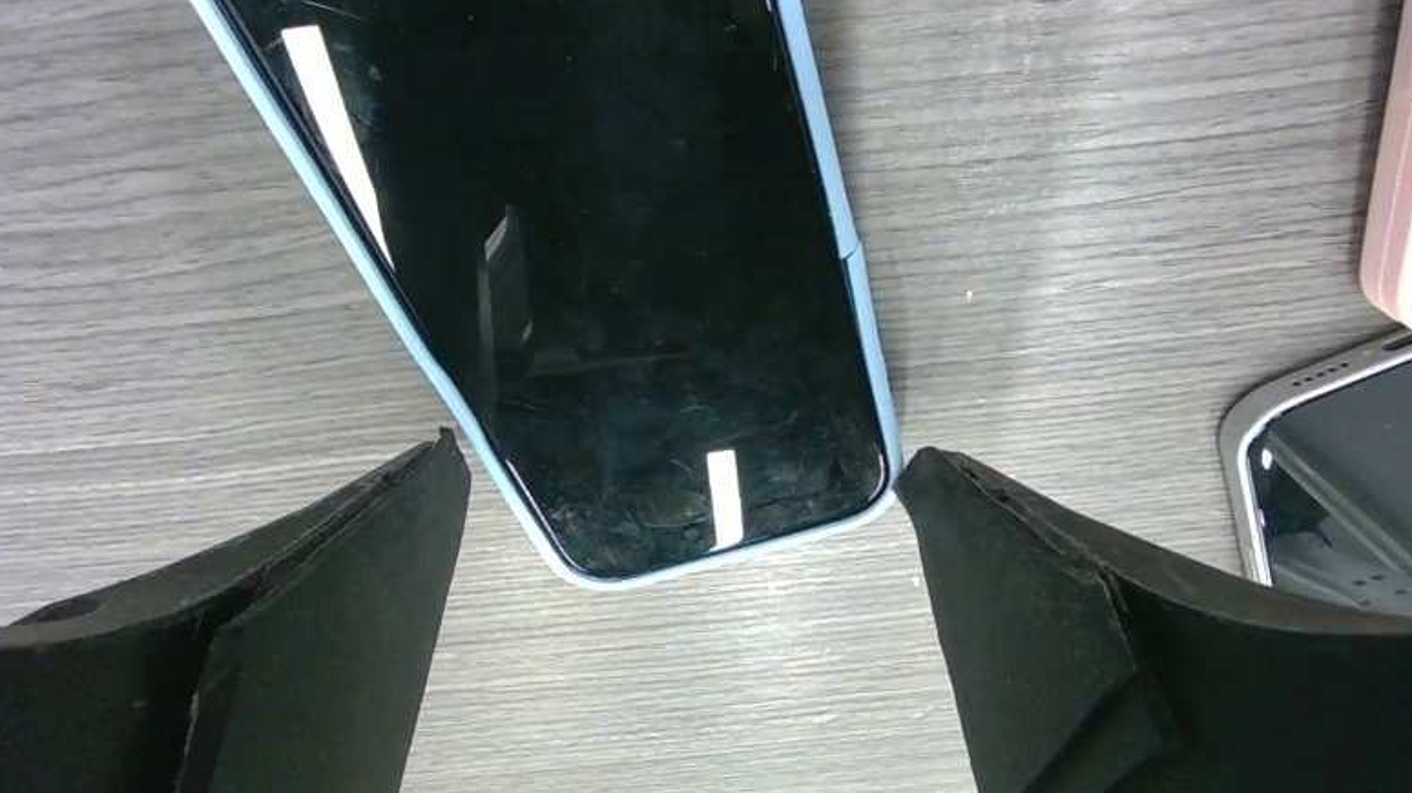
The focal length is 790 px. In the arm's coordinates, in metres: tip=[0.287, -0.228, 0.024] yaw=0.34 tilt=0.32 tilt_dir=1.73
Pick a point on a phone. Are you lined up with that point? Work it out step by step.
Phone: at (535, 90)
Where the gripper would land: (692, 456)
Offset right in the picture ≈ -0.023 m
Offset up in the picture ≈ 0.067 m
Picture right, in the arm's axes = (cos(yaw), sin(yaw)) = (cos(0.34), sin(0.34)) = (0.943, 0.333)
Picture up, in the arm's axes = (-sin(yaw), cos(yaw)) = (-0.333, 0.943)
Move = offset right × picture right + offset up × picture up = -0.023 × (0.943, 0.333) + 0.067 × (-0.333, 0.943) = (-0.044, 0.056) m
New position = tip + move = (0.287, -0.228) + (-0.044, 0.056) = (0.243, -0.172) m
Distance to move = √((-0.044)² + 0.056²) = 0.071 m
Lined up (within 0.02 m)? 0.071 ≥ 0.02, so no
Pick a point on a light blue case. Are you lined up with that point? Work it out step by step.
Light blue case: at (787, 2)
Where the gripper would land: (692, 456)
Offset right in the picture ≈ 0.013 m
Offset up in the picture ≈ 0.079 m
Picture right, in the arm's axes = (cos(yaw), sin(yaw)) = (cos(0.34), sin(0.34)) = (0.943, 0.333)
Picture up, in the arm's axes = (-sin(yaw), cos(yaw)) = (-0.333, 0.943)
Move = offset right × picture right + offset up × picture up = 0.013 × (0.943, 0.333) + 0.079 × (-0.333, 0.943) = (-0.014, 0.079) m
New position = tip + move = (0.287, -0.228) + (-0.014, 0.079) = (0.273, -0.149) m
Distance to move = √((-0.014)² + 0.079²) = 0.080 m
Lined up (within 0.02 m)? 0.080 ≥ 0.02, so no
